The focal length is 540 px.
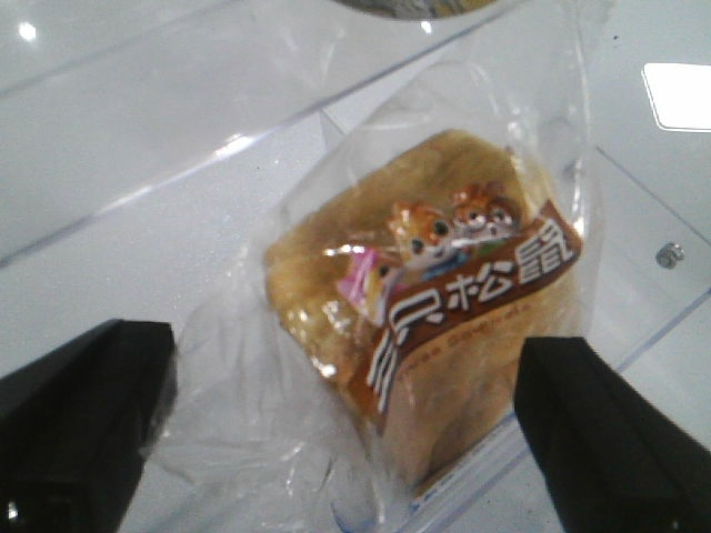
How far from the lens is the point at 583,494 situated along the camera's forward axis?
3.11 inches

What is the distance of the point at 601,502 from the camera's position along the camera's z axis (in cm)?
7.3

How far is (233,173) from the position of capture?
344 millimetres

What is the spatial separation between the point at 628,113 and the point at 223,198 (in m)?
0.29

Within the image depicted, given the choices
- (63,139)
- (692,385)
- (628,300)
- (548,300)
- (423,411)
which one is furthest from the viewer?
(63,139)

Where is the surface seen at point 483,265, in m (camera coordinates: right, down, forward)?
(0.038, 0.007, 0.163)

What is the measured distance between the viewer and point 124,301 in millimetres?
297

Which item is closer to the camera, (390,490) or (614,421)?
(614,421)

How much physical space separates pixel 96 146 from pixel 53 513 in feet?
1.08

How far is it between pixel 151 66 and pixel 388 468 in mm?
342

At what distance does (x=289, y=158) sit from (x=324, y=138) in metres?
0.03

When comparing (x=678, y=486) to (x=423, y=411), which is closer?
(x=678, y=486)

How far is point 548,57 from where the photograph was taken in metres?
0.41

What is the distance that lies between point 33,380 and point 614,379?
3.63 inches

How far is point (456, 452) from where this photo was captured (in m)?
0.15

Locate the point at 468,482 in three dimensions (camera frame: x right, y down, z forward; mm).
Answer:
(53, 114, 261)

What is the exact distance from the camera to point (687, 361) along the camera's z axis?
29.7cm

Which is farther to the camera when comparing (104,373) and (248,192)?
(248,192)

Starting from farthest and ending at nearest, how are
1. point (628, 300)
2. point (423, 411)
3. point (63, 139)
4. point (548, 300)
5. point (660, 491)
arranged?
point (63, 139)
point (628, 300)
point (548, 300)
point (423, 411)
point (660, 491)

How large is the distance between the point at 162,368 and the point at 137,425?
1.4 cm

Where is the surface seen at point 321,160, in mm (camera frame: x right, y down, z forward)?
(-23, -53, 352)

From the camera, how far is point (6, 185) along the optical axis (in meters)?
0.33

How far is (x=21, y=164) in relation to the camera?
1.116 feet
